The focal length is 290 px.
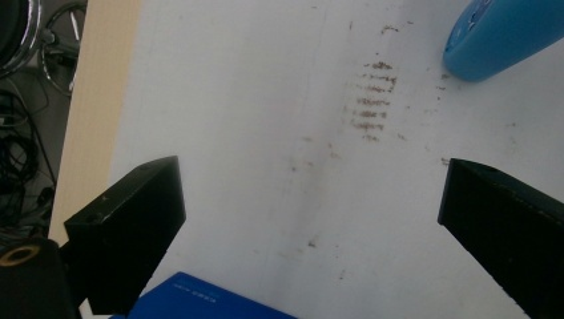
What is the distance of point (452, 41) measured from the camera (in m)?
0.232

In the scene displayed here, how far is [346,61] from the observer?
10.58 inches

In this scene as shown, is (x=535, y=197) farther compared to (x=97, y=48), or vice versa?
(x=97, y=48)

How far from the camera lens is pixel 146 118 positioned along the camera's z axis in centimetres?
31.8

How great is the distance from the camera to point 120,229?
6.9cm

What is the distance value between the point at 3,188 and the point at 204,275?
1385mm

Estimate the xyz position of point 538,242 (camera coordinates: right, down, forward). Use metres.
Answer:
(0.055, 0.018, 0.062)

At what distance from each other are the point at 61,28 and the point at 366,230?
4.117 ft

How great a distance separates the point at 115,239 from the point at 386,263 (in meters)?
0.255

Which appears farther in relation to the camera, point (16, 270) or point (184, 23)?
point (184, 23)

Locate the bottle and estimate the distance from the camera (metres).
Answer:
[499, 36], 0.171 metres

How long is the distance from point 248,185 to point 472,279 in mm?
223

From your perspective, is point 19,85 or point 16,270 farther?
point 19,85

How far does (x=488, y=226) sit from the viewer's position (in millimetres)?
76

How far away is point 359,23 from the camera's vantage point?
265mm

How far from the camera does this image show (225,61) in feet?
0.968

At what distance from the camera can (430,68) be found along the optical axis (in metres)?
0.253

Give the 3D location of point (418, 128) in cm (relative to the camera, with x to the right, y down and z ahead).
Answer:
(12.2, -2.8, 25.8)
